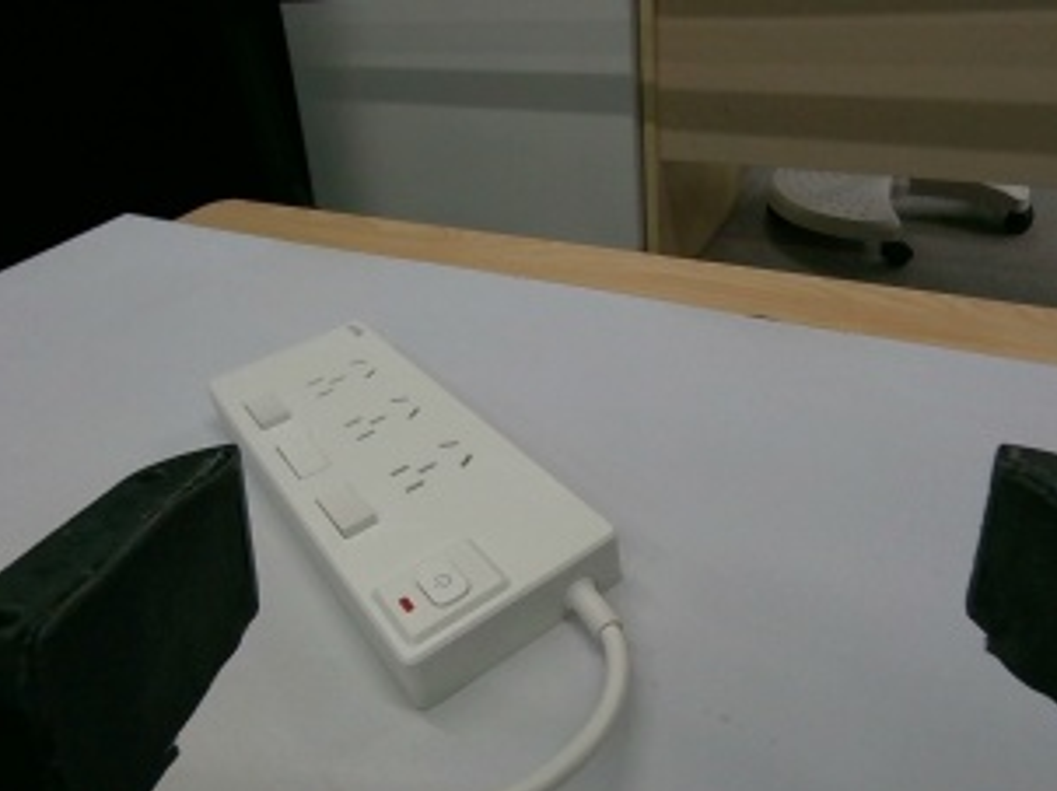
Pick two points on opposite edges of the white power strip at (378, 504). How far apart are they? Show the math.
True size ≈ 8.5 cm
Edges: (315, 548), (492, 428)
Size in pixels = √((492 - 315)² + (548 - 428)²) = 214 px
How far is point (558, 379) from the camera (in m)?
0.39
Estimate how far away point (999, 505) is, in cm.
8.6
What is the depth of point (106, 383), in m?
0.43
